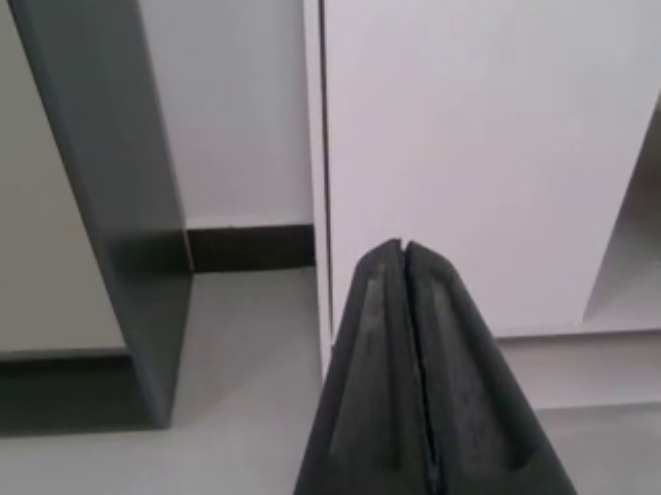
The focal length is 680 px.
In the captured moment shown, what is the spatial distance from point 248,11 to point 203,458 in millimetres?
472

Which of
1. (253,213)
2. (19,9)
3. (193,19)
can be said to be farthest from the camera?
(253,213)

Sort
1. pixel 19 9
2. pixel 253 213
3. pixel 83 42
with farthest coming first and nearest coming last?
pixel 253 213 > pixel 83 42 > pixel 19 9

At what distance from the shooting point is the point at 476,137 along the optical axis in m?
0.505

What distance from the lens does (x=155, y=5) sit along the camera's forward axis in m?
0.717

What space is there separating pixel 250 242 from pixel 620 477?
529mm

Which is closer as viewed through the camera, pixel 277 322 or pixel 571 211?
pixel 571 211

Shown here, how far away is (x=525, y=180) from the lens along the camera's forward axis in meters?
0.535

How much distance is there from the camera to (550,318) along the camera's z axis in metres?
0.644

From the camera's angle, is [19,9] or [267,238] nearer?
[19,9]

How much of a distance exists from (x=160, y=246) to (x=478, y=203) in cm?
36.5

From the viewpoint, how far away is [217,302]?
877 millimetres

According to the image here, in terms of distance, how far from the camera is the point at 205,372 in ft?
2.630

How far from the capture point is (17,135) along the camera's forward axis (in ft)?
1.589

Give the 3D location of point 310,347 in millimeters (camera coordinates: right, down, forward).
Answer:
(-25, 122, 822)

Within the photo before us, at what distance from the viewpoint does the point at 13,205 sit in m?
0.524

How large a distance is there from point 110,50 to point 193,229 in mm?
332

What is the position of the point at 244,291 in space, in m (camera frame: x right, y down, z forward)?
(-0.112, 0.059, 0.889)

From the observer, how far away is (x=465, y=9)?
1.449 ft

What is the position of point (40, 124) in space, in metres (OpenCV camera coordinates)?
(-0.200, -0.084, 0.480)

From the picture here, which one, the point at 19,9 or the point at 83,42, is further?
the point at 83,42

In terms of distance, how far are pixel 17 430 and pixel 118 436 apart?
0.105 metres

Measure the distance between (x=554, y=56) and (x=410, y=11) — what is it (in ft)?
0.351
